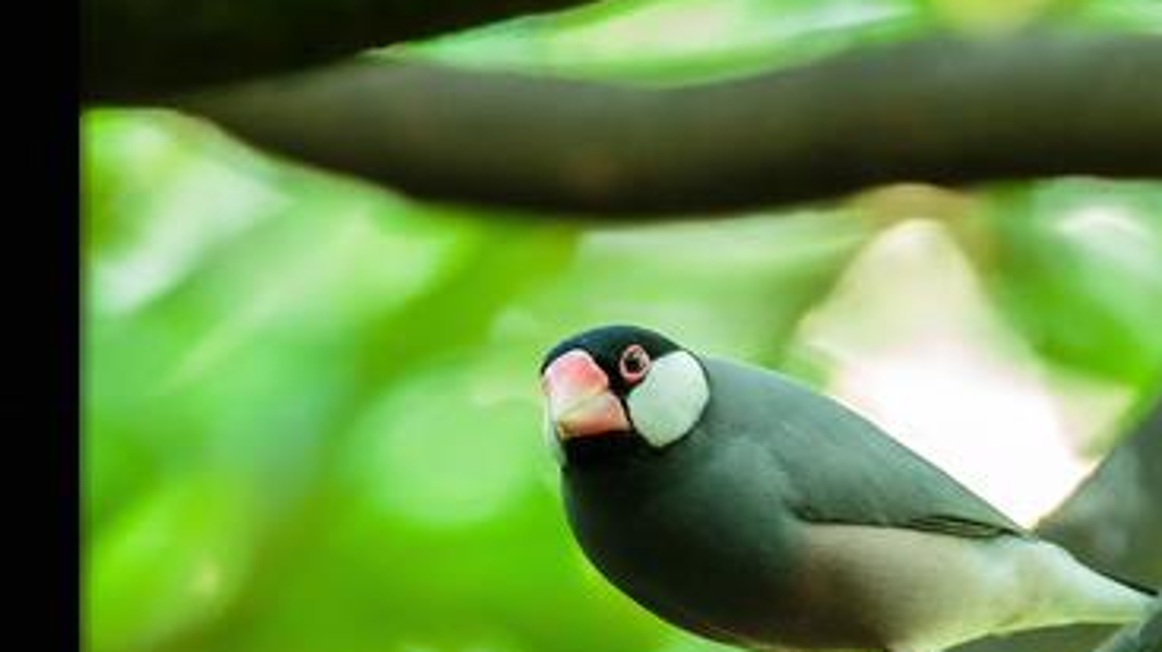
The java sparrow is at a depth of 81 cm.
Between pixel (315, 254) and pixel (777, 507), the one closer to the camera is pixel (777, 507).
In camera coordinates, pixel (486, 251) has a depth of 104 cm.
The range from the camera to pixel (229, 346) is 103 cm.
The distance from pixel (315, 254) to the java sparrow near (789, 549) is 29 cm.
